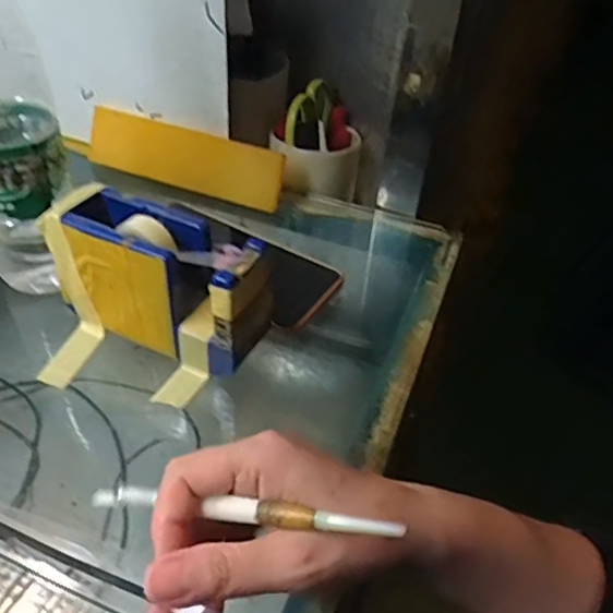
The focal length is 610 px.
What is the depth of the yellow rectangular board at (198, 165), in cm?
54.8
